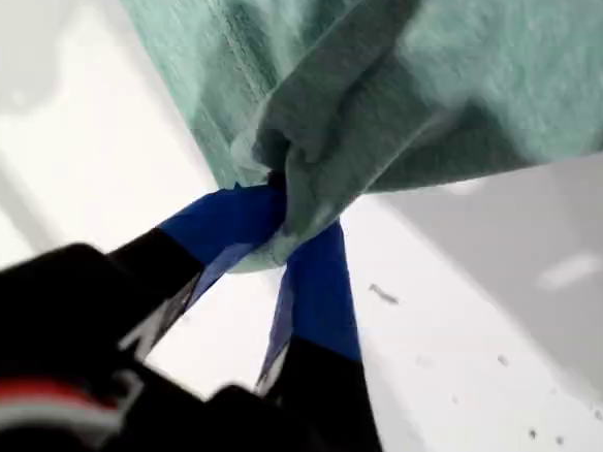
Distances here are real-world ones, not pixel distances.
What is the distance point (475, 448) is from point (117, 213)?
0.18 meters

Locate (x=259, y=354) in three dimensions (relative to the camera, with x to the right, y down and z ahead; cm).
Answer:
(-2.0, 6.2, 24.2)

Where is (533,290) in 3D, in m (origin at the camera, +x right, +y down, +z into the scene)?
(0.068, 0.019, 0.151)

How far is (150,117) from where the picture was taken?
0.18 metres

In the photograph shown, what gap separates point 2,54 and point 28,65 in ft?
0.04

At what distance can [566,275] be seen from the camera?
142 mm

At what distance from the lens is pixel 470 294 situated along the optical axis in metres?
0.16

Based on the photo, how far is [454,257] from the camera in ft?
0.52

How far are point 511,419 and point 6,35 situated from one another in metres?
0.23

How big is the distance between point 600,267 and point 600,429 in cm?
6.9

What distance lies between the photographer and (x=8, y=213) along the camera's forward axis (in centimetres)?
25.8

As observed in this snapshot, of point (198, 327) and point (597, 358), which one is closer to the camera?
point (597, 358)

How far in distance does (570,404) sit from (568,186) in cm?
8.3

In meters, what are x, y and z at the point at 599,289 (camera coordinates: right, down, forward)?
(0.081, 0.017, 0.140)

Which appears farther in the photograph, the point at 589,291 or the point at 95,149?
the point at 95,149

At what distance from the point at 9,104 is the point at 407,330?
183 millimetres

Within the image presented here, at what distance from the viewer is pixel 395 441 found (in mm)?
233

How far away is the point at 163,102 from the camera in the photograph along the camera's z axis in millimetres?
171

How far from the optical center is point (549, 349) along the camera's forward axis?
6.38 inches

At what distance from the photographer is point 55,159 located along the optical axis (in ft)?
0.71
